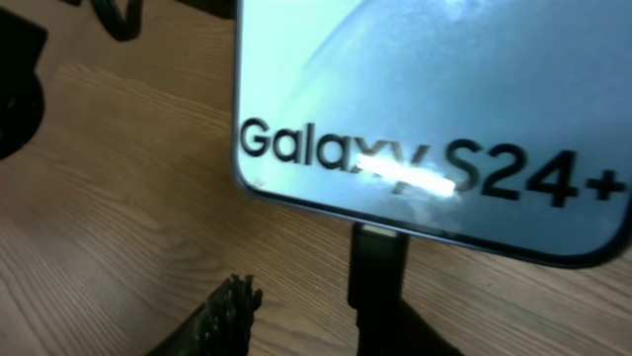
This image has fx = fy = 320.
**distance from camera to point (242, 292) in cm?**
8.1

**Which is further off, point (44, 311) or point (140, 95)?**
point (140, 95)

**Please compare point (221, 178) and point (397, 126) and say which is nearer to the camera.**
point (397, 126)

**Range to point (555, 230) in cm?**
4.9

